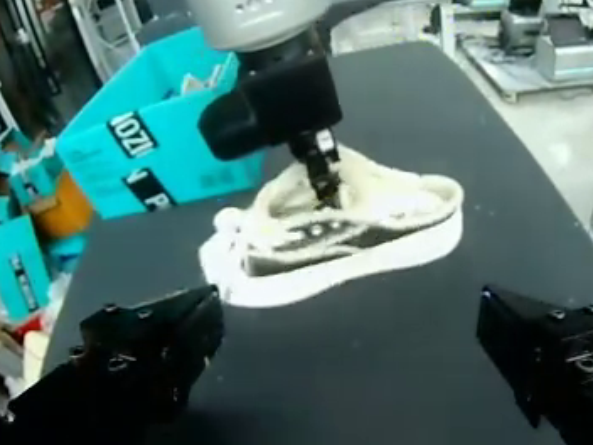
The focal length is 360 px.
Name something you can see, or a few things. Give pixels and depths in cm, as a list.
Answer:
- teal cardboard shoebox (137, 150): 44.0 cm

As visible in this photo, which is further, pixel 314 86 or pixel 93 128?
pixel 93 128

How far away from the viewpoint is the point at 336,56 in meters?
0.747

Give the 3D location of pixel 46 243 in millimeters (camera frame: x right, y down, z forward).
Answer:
(-1257, 158, 1463)

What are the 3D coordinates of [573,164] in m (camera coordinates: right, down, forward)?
(1.202, -0.214, 1.200)

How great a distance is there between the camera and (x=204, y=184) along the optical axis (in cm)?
48.2

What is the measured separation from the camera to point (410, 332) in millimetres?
296

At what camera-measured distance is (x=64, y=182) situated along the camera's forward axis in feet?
4.360

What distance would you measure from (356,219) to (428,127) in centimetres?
25.7

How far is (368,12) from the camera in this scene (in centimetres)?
118.4

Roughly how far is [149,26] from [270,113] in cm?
156.0

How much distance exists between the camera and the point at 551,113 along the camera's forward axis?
1.450 m

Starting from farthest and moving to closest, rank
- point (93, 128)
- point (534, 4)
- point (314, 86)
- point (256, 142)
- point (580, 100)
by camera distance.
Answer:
point (534, 4) → point (580, 100) → point (93, 128) → point (256, 142) → point (314, 86)

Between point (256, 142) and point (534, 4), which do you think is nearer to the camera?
point (256, 142)

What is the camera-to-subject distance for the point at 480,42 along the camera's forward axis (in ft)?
6.676

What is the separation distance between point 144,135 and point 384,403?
0.402m

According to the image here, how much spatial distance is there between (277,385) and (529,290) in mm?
246

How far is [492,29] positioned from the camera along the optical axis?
2.187 meters
